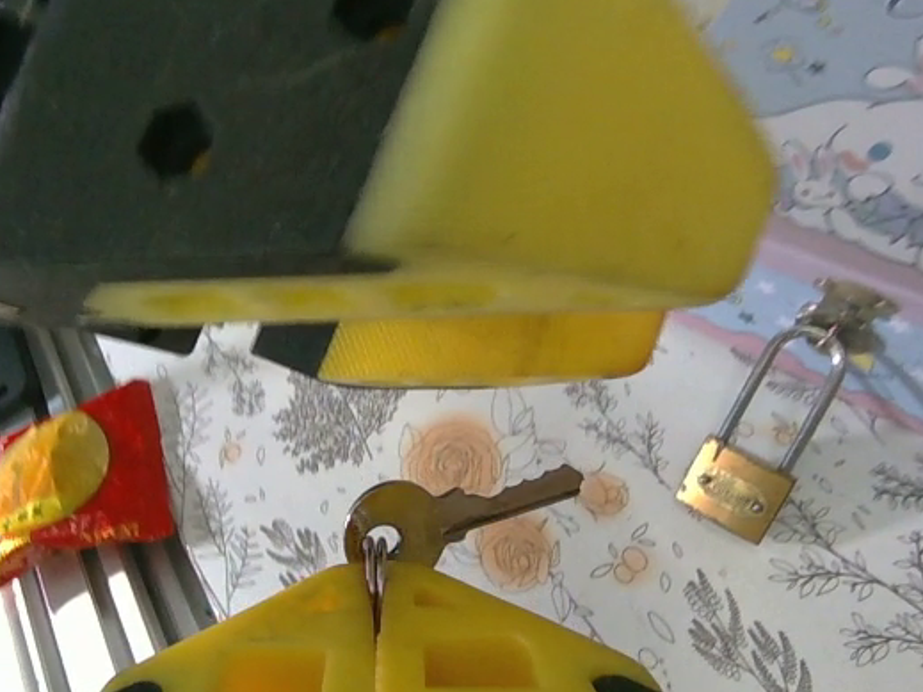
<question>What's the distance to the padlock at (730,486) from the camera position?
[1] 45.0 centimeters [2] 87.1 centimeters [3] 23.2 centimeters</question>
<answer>3</answer>
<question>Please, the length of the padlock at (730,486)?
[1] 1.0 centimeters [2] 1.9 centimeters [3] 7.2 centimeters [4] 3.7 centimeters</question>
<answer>3</answer>
